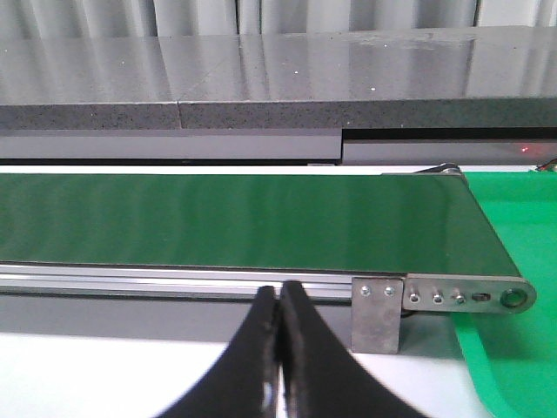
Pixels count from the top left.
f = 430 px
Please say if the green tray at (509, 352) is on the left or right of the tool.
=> My answer: right.
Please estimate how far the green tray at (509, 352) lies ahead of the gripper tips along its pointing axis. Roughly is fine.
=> About 0.15 m along the axis.
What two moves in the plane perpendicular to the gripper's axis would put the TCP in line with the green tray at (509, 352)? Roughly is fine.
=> It's 0.16 m right and 0.14 m down.
